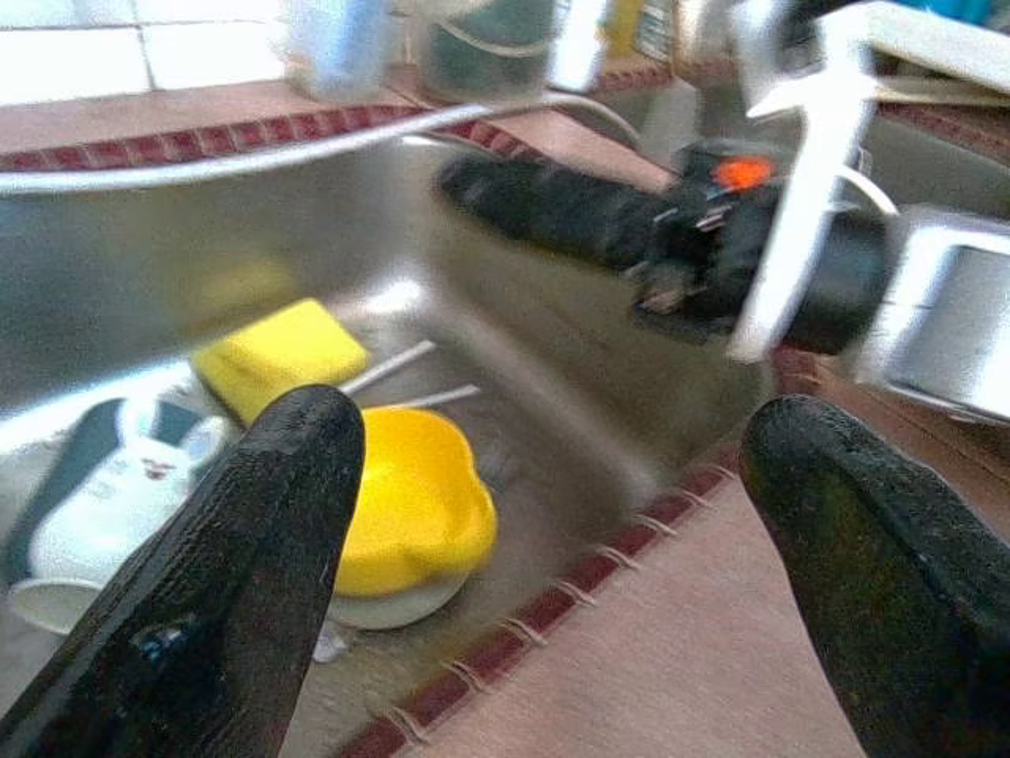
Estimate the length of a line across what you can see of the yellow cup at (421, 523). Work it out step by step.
Real span ~ 9.2 cm
Edges: (411, 588), (439, 415)
Apparent span = sqrt((439 - 411)**2 + (588 - 415)**2) = 175 px
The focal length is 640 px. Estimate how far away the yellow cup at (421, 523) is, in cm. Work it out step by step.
Distance = focal length * real span / apparent span = 640 * 9.2 / 175 = 33.6 cm
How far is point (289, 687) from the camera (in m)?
0.076
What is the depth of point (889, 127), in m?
0.663
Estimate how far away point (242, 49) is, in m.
0.413
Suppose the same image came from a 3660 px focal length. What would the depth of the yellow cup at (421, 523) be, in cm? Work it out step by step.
Distance = focal length * real span / apparent span = 3660 * 9.2 / 175 = 192.4 cm
